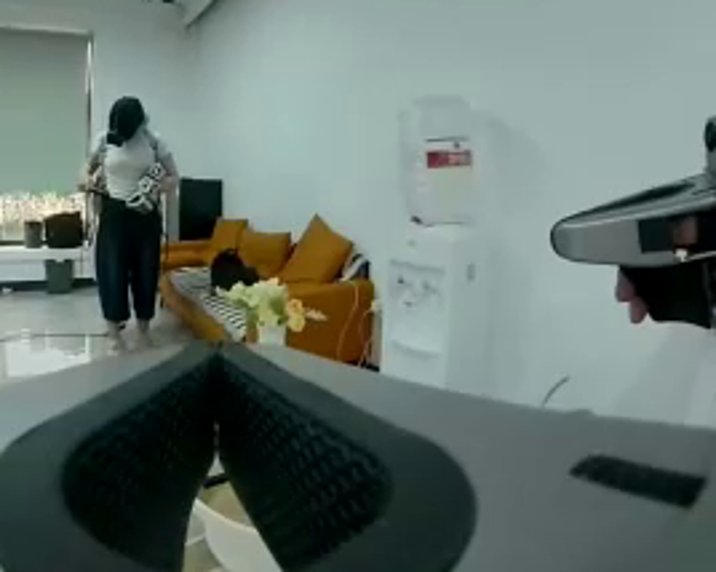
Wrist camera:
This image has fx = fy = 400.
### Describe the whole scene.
A gripper with dark textured pads fills the bottom of the view, looking out over a bright room with pale walls. A person in a light top and dark trousers stands at the left, near an orange sofa with cushions, with some flowers in front of it and a white water dispenser to its right. At the right edge, part of a hand is visible beneath a grey and black device.

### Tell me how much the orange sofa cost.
The photo doesn't show what the sofa cost, so I can't tell.

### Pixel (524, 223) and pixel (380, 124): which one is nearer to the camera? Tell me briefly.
Pixel (524, 223) is in front.

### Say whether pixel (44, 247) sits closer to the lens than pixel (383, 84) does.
No.

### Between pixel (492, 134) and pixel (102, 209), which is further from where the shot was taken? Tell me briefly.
My answer is pixel (102, 209).

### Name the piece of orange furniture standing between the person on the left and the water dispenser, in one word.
Sofa

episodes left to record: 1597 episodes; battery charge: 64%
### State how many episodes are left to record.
There are 1597 episodes left to record.

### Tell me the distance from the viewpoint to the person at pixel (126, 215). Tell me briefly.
1.8m.

